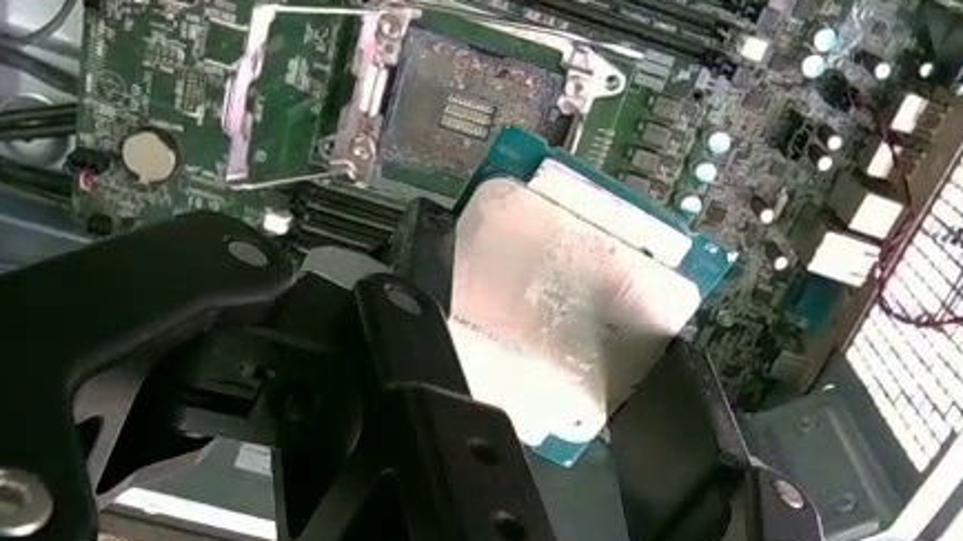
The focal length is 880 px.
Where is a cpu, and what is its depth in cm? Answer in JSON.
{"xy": [564, 300], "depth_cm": 15.1}
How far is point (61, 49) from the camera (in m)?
0.338
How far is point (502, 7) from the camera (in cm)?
30.9
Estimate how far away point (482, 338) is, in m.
0.155
